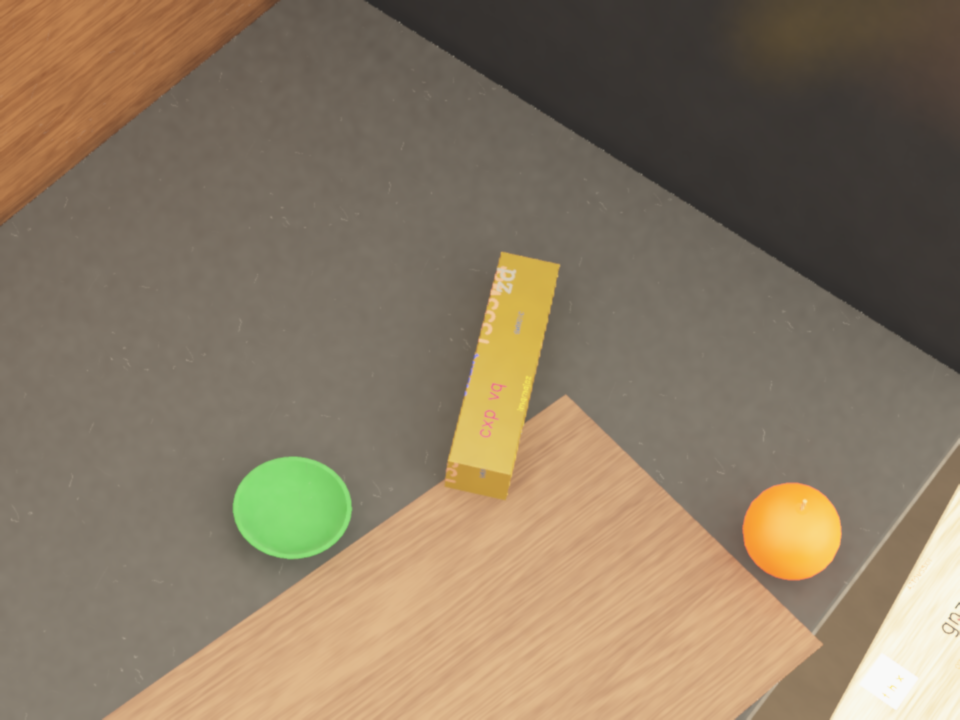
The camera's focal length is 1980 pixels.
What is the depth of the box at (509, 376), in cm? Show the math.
Physical size ≈ 4.4 cm
Edge pixels: (472, 368), (532, 382)
Size in the image = sqrt((532 - 472)^2 + (382 - 368)^2) = 62 px
Distance from the camera = focal length * physical size / size in the image = 1980 * 4.4 / 62 = 140.5 cm
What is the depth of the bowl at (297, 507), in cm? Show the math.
Physical size ≈ 8.0 cm
Edge pixels: (234, 507), (350, 507)
Size in the image = 350 - 234 = 116 px
Distance from the camera = focal length * physical size / size in the image = 1980 * 8.0 / 116 = 136.6 cm
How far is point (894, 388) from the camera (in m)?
1.495
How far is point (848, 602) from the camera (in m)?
1.818
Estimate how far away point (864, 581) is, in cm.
178.0
